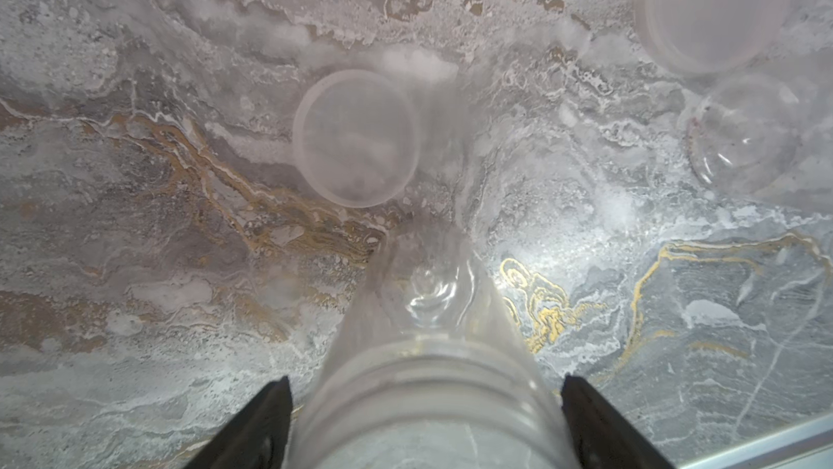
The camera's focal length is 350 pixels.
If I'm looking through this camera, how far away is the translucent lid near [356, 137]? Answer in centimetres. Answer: 16.0cm.
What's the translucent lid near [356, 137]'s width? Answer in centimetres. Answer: 5.8cm.
